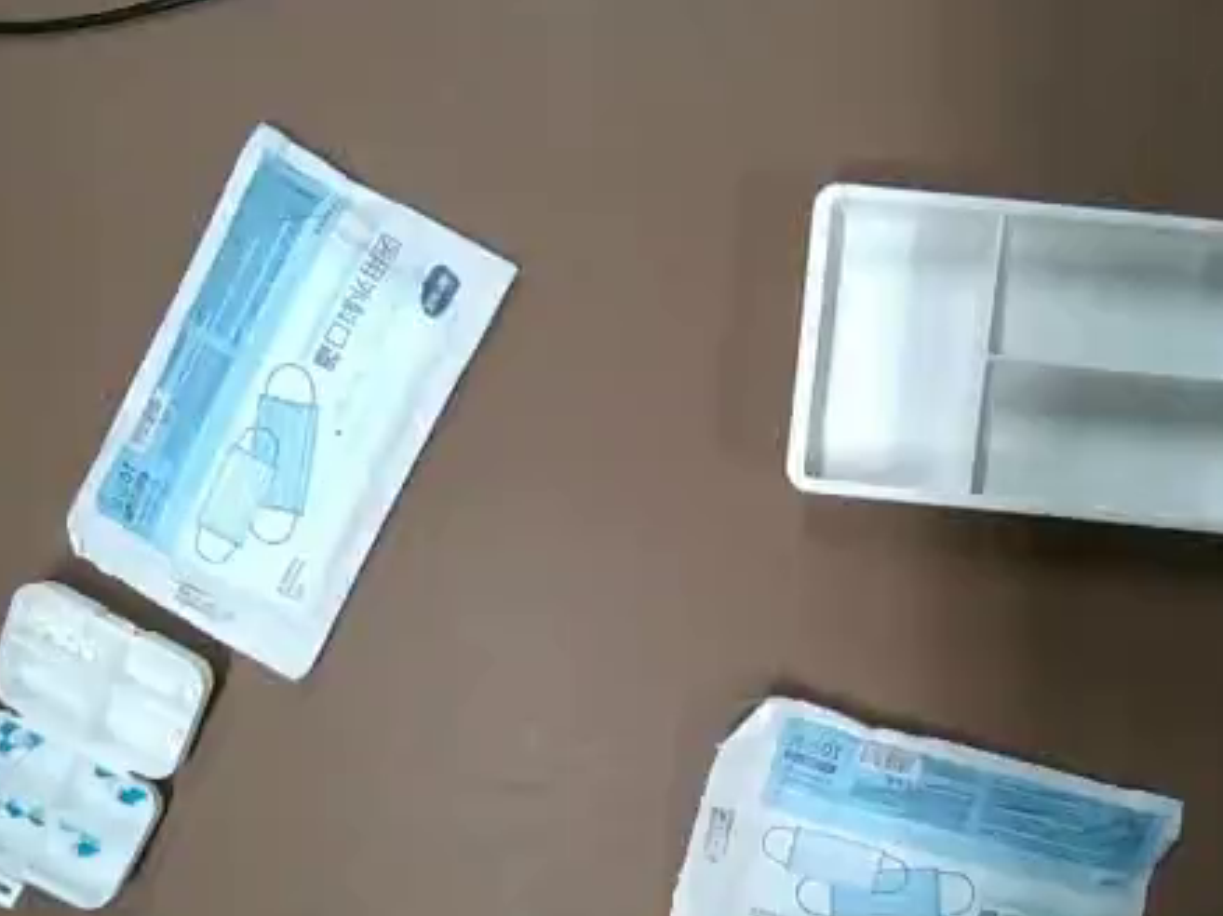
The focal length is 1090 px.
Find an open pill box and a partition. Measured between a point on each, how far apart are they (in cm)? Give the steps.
Open pill box: pixel (43, 814), depth ≈ 59.0 cm
Partition: pixel (1048, 356), depth ≈ 54.2 cm
Difference across the image ≈ 58.8 cm
Depth difference = 59.0 - 54.2 = 4.8 cm
Straight-line distance = sqrt(difference across the image^2 + depth difference^2) = sqrt(58.8^2 + 4.8^2) = 59.0 cm
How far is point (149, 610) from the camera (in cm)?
57.9
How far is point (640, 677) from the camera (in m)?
0.573
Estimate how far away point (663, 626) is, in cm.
56.9
